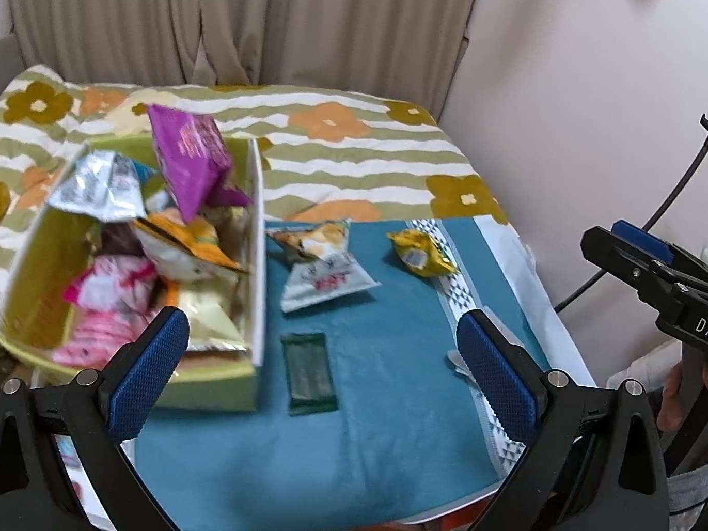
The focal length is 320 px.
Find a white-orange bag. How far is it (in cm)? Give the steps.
Location: (325, 271)
Opposite edges: (310, 224), (331, 299)
Size in pixels = sqrt((331 - 310)^2 + (299 - 224)^2) = 78 px
Real size ≈ 9.9 cm
Depth = focal length * real size / size in pixels = 320 * 9.9 / 78 = 40.6 cm
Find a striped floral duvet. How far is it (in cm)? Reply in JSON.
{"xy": [350, 147], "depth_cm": 109.7}
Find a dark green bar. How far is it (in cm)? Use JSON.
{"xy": [309, 374], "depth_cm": 33.9}
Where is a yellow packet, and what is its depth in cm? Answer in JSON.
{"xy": [420, 253], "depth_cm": 45.3}
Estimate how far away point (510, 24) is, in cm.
89.6
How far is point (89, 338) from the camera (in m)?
0.237
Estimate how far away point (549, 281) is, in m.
0.804
